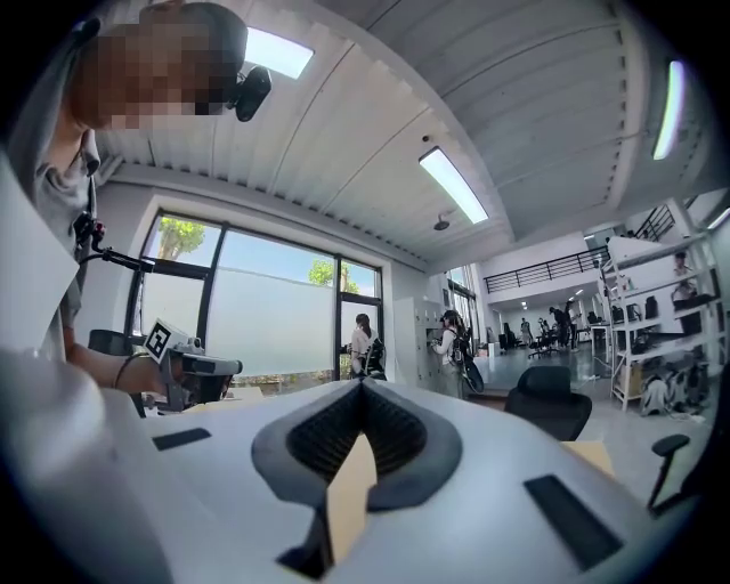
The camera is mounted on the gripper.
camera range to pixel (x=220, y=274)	1.73 metres
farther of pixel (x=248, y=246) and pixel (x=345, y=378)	pixel (x=345, y=378)
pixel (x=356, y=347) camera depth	2.05 metres
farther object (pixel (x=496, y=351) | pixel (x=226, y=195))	pixel (x=496, y=351)
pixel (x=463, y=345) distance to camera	2.22 metres
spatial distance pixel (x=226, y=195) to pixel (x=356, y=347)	2.36 metres
